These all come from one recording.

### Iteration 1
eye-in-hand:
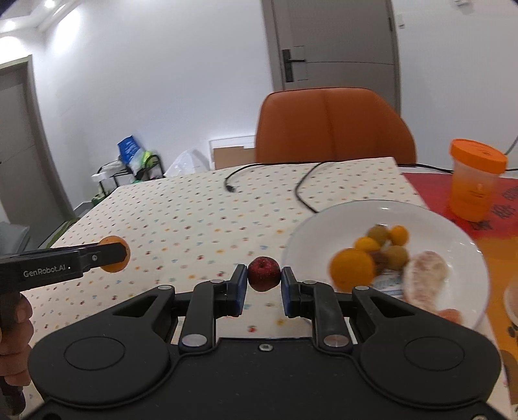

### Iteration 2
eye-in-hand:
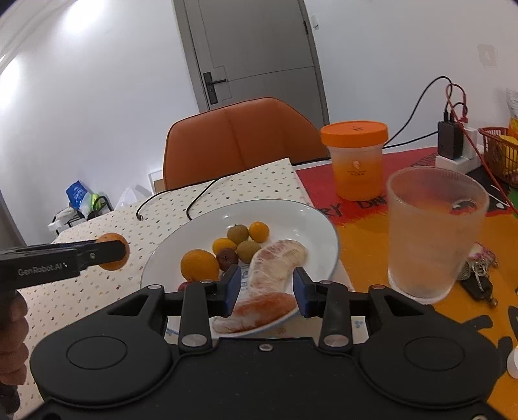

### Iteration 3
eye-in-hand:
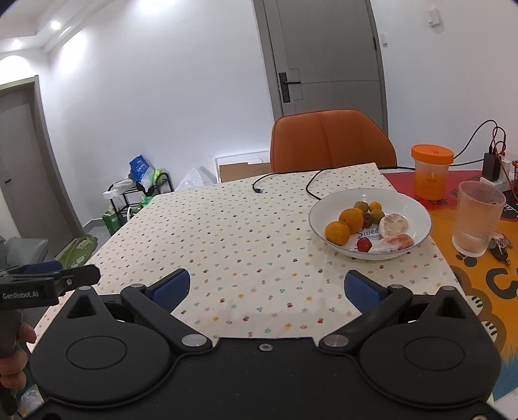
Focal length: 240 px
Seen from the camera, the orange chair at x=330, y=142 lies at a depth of 82.9cm.
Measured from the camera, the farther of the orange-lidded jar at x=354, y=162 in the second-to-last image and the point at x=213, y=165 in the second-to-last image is the point at x=213, y=165 in the second-to-last image.
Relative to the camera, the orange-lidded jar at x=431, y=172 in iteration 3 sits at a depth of 41.9cm.
